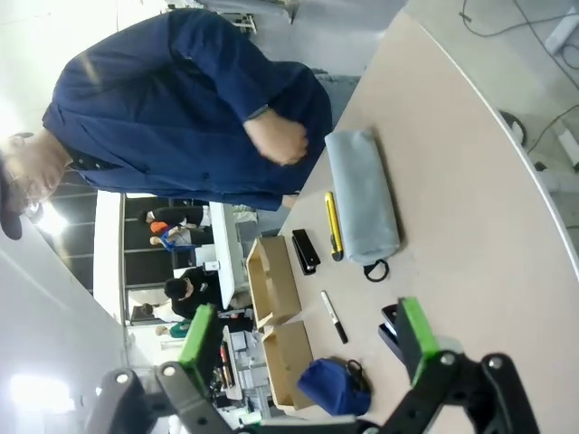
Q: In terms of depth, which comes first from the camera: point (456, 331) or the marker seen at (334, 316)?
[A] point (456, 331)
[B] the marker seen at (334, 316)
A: [A] point (456, 331)
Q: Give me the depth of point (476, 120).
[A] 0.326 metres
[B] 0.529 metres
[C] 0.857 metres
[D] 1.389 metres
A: [A] 0.326 metres
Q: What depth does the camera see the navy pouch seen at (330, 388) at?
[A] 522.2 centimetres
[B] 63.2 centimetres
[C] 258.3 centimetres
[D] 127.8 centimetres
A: [B] 63.2 centimetres
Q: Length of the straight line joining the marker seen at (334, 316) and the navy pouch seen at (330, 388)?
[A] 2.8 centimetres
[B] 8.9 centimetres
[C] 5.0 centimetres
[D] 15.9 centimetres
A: [D] 15.9 centimetres
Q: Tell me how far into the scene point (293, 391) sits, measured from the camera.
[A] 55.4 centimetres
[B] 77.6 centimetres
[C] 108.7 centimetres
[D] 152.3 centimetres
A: [B] 77.6 centimetres
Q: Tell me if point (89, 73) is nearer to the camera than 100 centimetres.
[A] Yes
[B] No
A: [A] Yes
